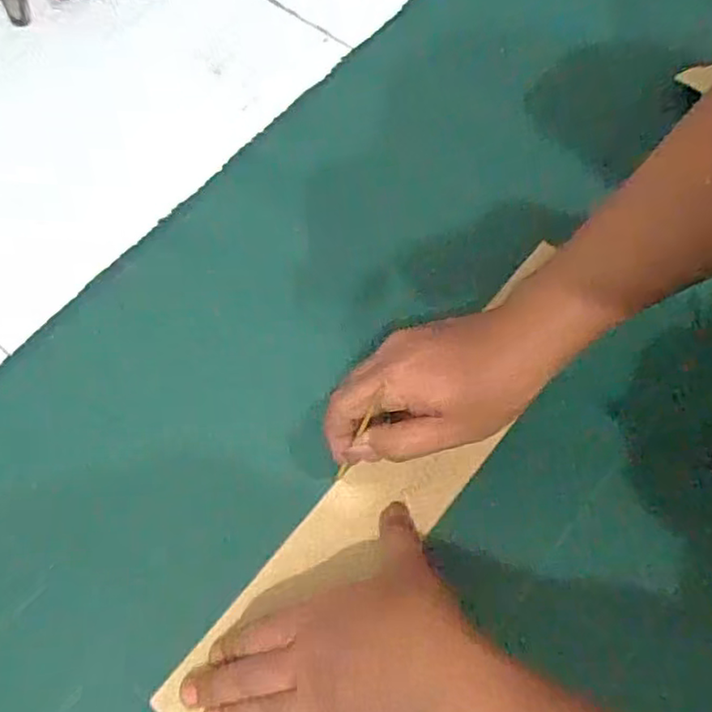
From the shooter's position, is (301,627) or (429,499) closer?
(301,627)

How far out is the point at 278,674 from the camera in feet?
1.111

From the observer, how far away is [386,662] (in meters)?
0.307

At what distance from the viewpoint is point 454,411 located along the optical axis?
358 millimetres

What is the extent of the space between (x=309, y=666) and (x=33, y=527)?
0.216 meters

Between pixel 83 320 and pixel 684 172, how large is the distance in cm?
40.4

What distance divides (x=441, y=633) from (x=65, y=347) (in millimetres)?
334

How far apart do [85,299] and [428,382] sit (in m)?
0.284

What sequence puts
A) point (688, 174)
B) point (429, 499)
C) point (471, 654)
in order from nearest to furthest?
1. point (471, 654)
2. point (688, 174)
3. point (429, 499)

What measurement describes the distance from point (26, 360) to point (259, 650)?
268mm

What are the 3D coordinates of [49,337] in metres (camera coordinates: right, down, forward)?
(-0.228, -0.014, 0.465)

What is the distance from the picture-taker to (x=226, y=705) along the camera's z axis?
35.4 cm

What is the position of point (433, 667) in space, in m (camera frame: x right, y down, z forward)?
(0.035, 0.142, 0.294)

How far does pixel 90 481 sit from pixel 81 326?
0.118 m

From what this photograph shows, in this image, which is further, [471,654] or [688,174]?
[688,174]

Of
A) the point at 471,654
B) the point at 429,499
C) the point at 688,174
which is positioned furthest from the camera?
the point at 429,499

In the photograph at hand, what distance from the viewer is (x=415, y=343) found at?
1.168ft

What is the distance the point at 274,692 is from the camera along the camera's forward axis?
0.340m

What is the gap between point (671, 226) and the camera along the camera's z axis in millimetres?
346

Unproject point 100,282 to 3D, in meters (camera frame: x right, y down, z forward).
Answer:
(-0.197, -0.057, 0.484)

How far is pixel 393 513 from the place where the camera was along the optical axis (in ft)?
1.360

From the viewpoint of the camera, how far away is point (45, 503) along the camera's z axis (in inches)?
16.82
